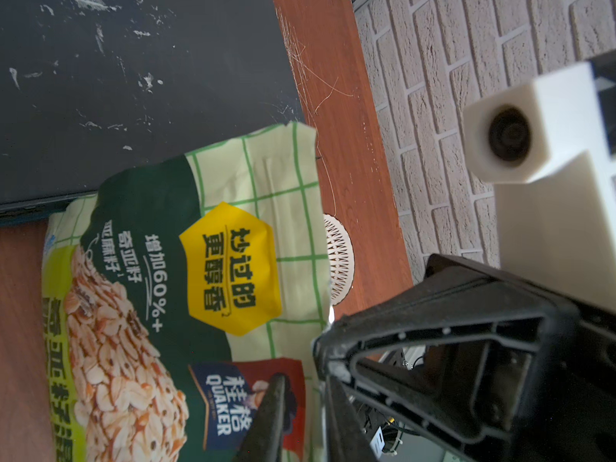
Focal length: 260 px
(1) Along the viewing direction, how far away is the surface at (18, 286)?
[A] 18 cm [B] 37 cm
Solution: [A]
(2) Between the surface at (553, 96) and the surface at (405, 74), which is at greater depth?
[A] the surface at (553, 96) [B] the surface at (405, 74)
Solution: [B]
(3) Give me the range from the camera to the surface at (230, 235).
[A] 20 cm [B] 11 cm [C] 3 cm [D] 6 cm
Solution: [B]
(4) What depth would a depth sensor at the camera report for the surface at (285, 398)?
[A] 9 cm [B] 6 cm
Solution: [A]
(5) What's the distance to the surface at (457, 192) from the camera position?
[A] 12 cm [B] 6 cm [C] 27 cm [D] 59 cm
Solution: [D]
